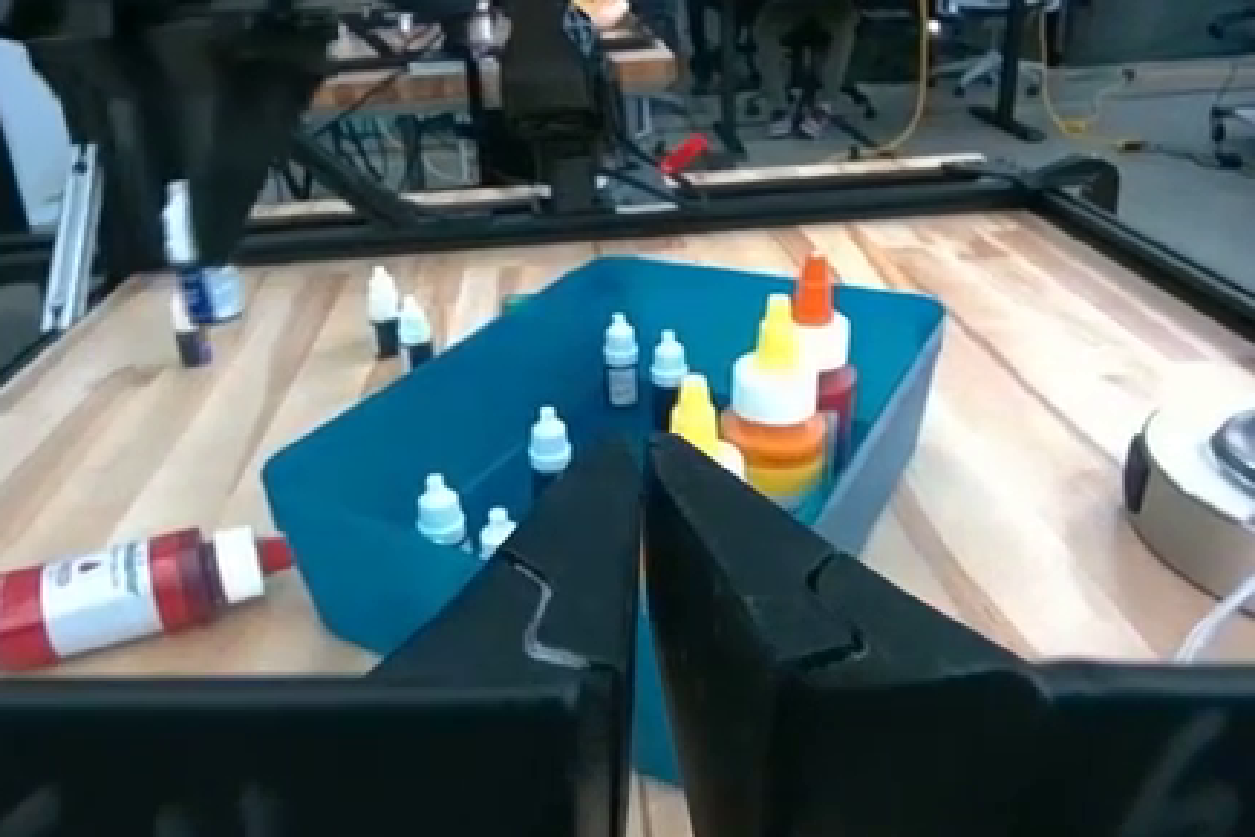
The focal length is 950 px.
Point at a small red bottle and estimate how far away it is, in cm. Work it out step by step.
Location: (64, 607)
Edge pixels: (122, 543), (145, 636)
Size in pixels = √((145 − 122)² + (636 − 543)²) = 96 px
Actual size ≈ 3.4 cm
Depth = focal length × actual size ÷ size in pixels = 950 × 3.4 ÷ 96 = 33.6 cm
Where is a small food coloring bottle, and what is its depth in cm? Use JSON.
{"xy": [621, 342], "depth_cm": 48.4}
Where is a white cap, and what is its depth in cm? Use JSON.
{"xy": [437, 503], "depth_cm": 34.7}
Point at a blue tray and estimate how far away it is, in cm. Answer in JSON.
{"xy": [442, 425], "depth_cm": 40.9}
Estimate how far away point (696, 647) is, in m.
0.082
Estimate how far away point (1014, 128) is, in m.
3.624
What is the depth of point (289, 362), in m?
0.580
